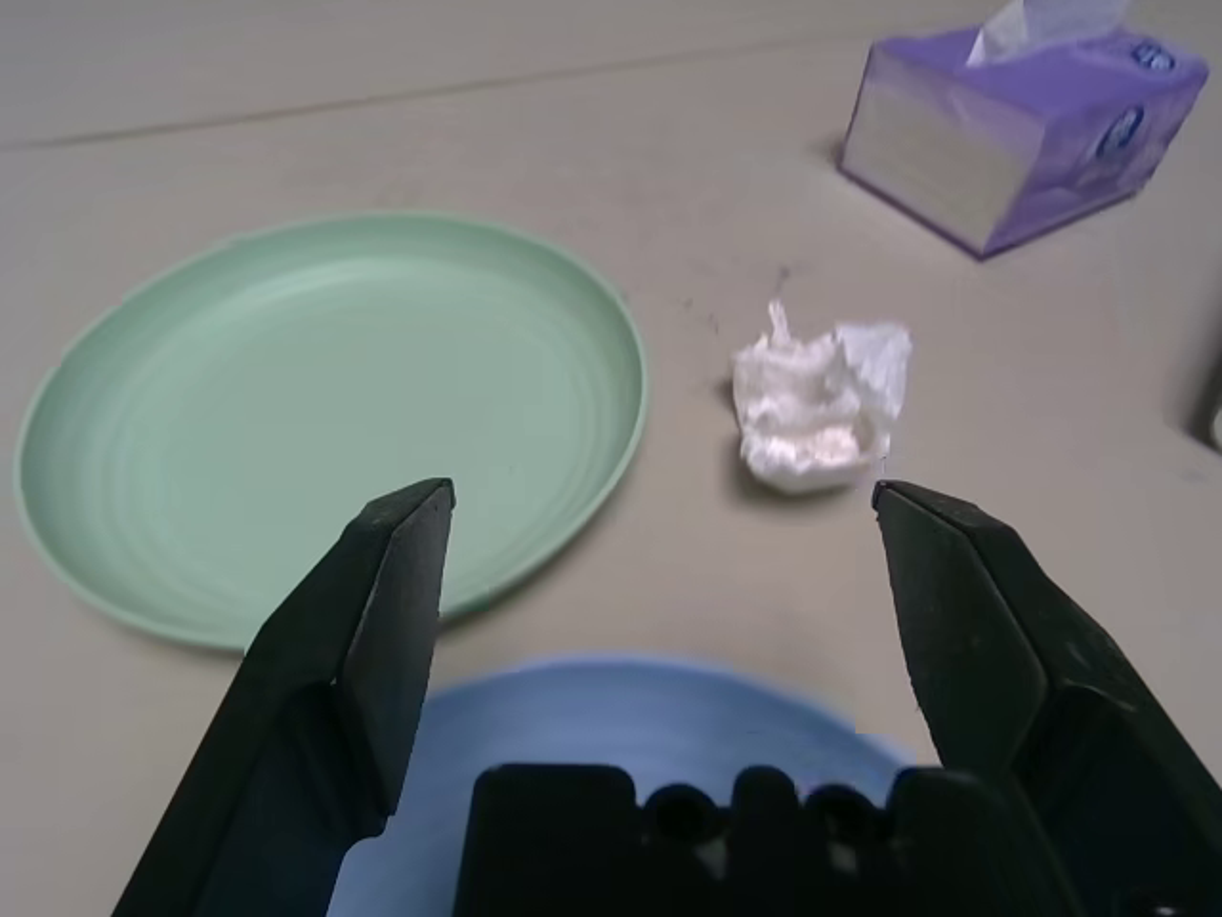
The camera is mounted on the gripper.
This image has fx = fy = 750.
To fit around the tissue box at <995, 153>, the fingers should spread 3.0 inches.
